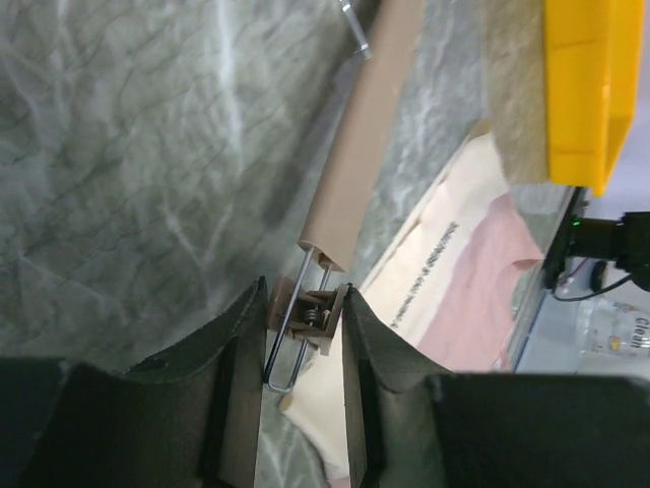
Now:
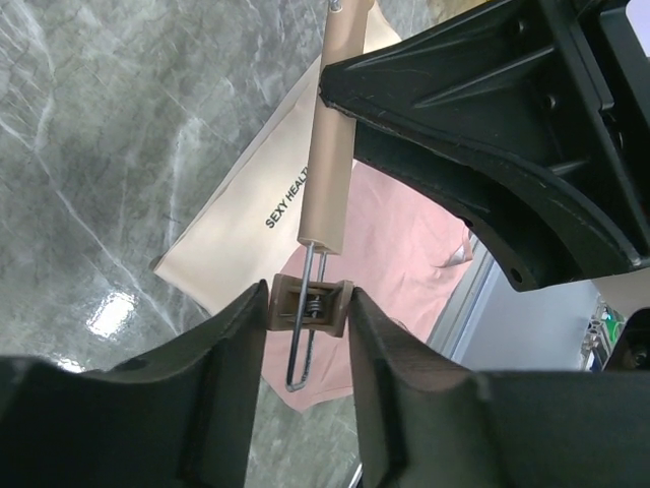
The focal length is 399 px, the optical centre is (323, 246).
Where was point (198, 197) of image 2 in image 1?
hidden
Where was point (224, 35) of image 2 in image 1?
hidden
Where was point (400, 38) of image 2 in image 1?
[494, 156]
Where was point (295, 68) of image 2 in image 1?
[423, 182]
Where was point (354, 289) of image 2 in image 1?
on the gripper
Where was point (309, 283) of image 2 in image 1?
moved
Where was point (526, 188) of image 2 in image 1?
out of view
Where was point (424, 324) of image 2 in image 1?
hidden
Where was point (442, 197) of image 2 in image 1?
moved
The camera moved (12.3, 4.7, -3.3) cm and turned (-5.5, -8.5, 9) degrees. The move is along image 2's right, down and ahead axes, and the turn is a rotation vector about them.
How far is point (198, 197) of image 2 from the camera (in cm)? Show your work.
Match in image 1: hidden, so can't triangulate
Depth ≈ 25.8 cm
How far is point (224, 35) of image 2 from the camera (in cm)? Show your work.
Match in image 1: hidden, so can't triangulate
Depth ≈ 25.9 cm
